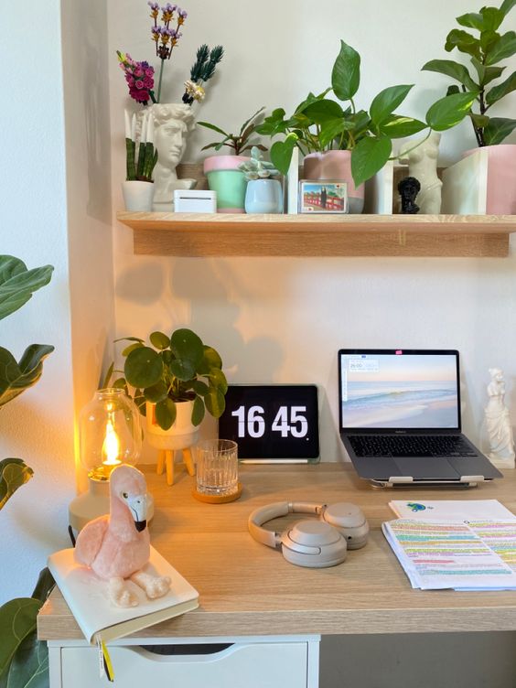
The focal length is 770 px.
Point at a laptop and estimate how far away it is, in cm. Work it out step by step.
Pixel: (406, 418)
Edge pixels: (344, 349), (467, 486)
Span in the image = √((467 - 344)² + (486 - 349)²) = 184 px
Real span ≈ 44.3 cm
Distance from the camera = focal length · real span / span in the image = 770 · 44.3 / 184 = 185.4 cm
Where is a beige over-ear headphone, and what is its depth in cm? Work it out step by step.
Pixel: (312, 532)
Edge pixels: (249, 528), (367, 535)
Span in the image = √((367 - 249)² + (535 - 528)²) = 118 px
Real span ≈ 21.3 cm
Distance from the camera = focal length · real span / span in the image = 770 · 21.3 / 118 = 139.0 cm
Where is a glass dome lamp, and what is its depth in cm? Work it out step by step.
Pixel: (104, 449)
Edge pixels: (79, 530), (119, 389)
Span in the image = √((119 - 79)² + (530 - 389)²) = 147 px
Real span ≈ 28.5 cm
Distance from the camera = focal length · real span / span in the image = 770 · 28.5 / 147 = 149.3 cm
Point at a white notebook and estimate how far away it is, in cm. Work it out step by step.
Pixel: (101, 606)
Edge pixels: (59, 587), (198, 606)
Span in the image = √((198 - 59)² + (606 - 587)²) = 140 px
Real span ≈ 22.1 cm
Distance from the camera = focal length · real span / span in the image = 770 · 22.1 / 140 = 121.5 cm
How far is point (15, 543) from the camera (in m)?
1.509
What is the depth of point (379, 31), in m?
1.791
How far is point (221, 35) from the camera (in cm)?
177.1
